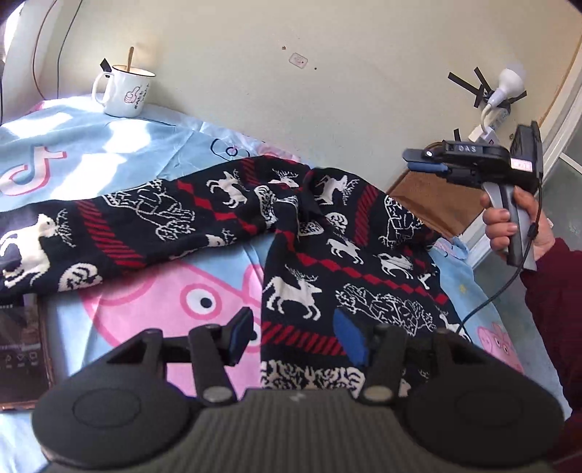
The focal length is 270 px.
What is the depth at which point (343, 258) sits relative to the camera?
1.115ft

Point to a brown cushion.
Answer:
(440,204)

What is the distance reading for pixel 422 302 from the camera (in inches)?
14.38

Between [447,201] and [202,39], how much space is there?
2.396ft

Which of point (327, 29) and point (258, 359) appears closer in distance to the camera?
point (258, 359)

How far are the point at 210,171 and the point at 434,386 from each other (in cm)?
34.5

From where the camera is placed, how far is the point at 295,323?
21.7 centimetres

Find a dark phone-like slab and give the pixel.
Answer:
(22, 342)

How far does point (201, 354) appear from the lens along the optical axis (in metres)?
0.078

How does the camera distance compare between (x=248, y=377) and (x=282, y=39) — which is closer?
(x=248, y=377)

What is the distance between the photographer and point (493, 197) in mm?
253

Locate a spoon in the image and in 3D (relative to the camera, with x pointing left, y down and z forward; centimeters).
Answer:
[130,59], at (32.0, -36.1, 34.5)

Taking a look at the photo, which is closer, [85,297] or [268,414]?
[268,414]

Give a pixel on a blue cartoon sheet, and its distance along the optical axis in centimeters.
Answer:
(109, 153), 26.4 centimeters

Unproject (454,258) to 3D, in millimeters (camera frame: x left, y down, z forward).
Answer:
(-429, 23, 660)

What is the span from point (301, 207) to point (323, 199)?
70mm

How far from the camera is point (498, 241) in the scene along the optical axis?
257mm

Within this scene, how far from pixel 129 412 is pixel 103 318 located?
0.435 ft

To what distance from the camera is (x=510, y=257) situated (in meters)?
0.250

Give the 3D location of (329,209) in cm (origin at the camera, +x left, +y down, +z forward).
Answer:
(-4.6, -5.9, 39.7)

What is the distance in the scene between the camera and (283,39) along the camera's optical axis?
40.2 cm
